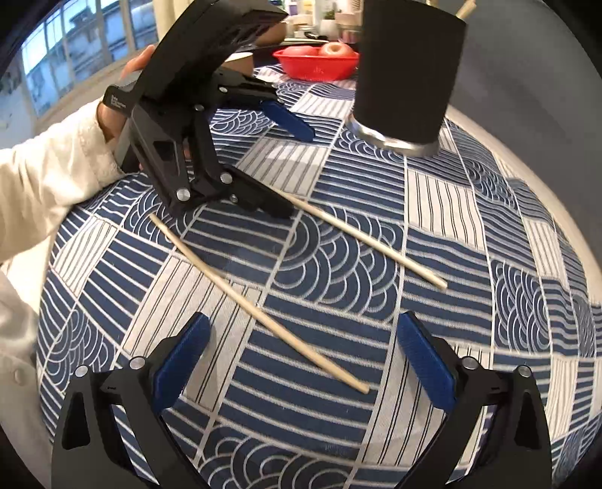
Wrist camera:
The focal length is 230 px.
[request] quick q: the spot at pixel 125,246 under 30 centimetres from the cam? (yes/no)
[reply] yes
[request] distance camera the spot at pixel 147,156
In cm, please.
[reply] 10.5 centimetres
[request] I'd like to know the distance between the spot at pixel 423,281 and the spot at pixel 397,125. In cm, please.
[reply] 15.7 centimetres
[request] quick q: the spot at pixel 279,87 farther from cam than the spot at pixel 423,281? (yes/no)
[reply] yes
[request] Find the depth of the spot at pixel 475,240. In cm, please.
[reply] 14.4 centimetres
